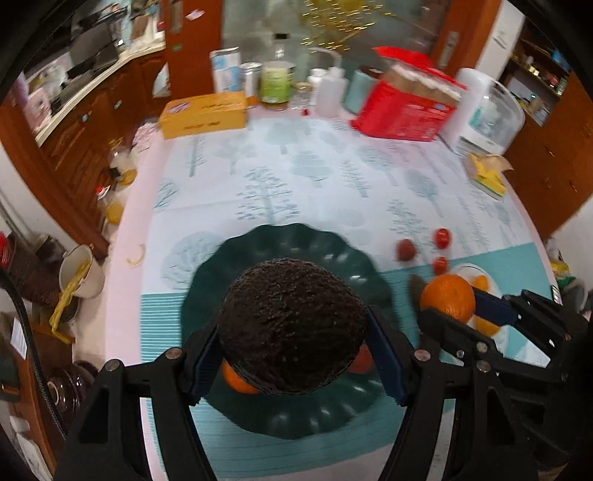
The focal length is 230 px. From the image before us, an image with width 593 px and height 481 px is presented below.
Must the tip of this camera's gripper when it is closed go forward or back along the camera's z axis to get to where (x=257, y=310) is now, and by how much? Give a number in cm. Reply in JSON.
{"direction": "back", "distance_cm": 4.8}

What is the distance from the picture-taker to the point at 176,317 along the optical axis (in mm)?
225

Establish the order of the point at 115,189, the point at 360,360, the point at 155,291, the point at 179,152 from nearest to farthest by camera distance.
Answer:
1. the point at 360,360
2. the point at 155,291
3. the point at 179,152
4. the point at 115,189

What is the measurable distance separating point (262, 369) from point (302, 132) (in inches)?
17.55

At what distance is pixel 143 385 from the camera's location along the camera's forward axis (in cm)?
5.9

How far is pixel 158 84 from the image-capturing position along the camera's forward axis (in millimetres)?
1111

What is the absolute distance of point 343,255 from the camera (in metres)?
0.27

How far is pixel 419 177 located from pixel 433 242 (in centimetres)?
16.7

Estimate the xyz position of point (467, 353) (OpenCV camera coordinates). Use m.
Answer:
(0.090, 0.054, 0.085)

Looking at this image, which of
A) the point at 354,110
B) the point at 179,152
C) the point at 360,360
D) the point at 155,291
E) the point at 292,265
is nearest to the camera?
the point at 292,265

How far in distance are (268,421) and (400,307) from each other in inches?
8.23

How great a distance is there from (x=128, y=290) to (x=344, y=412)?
0.935 ft

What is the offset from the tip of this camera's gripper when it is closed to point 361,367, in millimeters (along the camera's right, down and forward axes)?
(67, 82, 71)

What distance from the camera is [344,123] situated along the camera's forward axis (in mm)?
467

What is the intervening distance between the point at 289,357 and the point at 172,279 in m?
0.22

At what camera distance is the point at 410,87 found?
321 millimetres

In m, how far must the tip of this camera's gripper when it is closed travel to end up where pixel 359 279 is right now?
0.15

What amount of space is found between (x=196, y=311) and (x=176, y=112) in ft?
1.27

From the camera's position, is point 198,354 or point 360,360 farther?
point 360,360

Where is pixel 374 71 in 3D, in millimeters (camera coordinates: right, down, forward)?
(193, -441, 406)

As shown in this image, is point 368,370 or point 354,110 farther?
point 354,110

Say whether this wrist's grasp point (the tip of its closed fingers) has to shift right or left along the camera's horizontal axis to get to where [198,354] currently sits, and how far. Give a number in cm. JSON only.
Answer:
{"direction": "left", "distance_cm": 3.7}

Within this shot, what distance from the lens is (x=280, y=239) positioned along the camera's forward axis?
0.27 m

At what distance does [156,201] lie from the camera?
0.29 metres

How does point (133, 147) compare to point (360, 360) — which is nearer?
point (360, 360)

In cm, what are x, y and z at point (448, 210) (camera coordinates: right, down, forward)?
(30.8, -8.1, 37.9)

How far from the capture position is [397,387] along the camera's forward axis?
67mm
